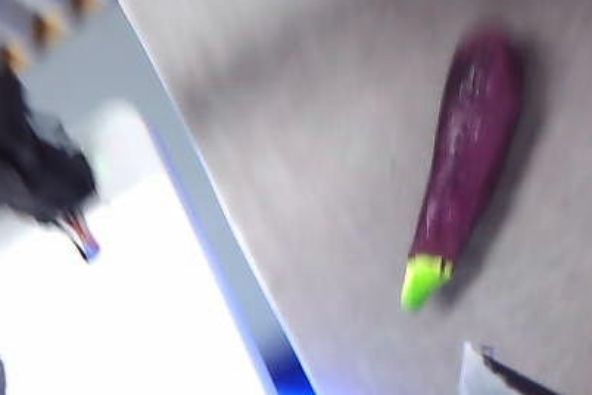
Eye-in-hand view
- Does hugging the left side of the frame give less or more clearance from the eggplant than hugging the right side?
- more
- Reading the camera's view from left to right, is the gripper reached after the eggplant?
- no
